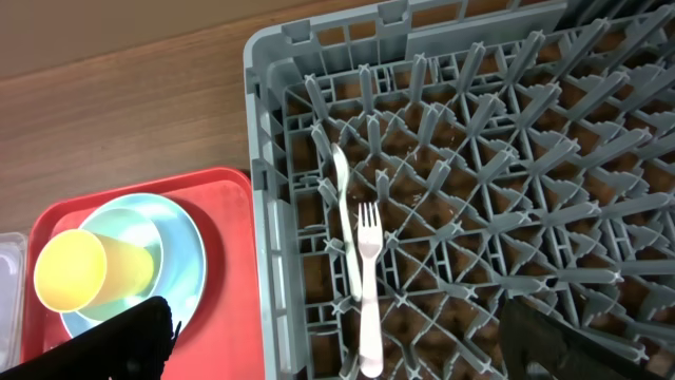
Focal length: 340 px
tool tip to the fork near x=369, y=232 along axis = 0.218 meters
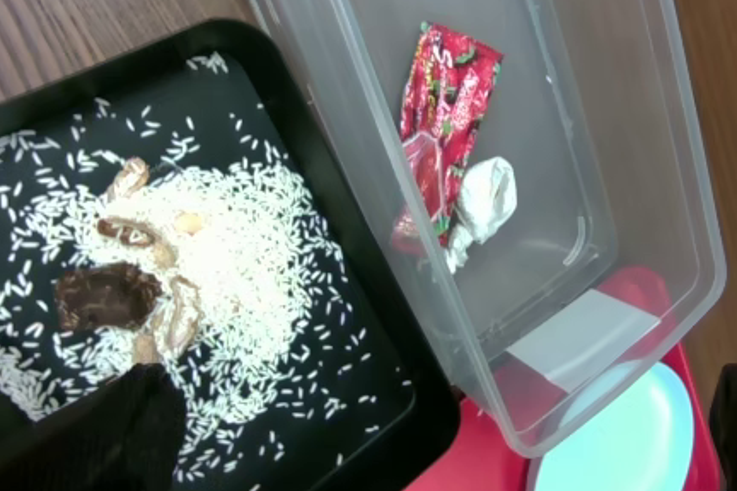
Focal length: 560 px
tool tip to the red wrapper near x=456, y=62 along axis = 0.264 meters
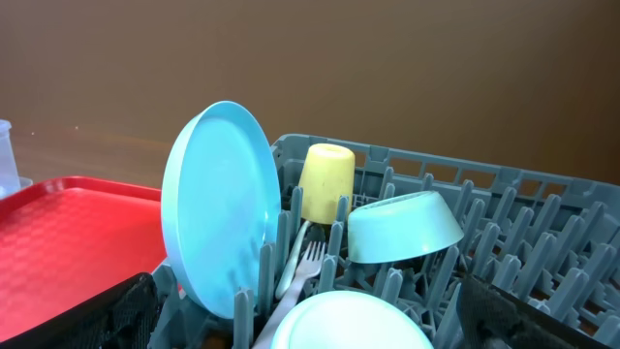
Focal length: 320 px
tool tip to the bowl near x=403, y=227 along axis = 0.163 meters
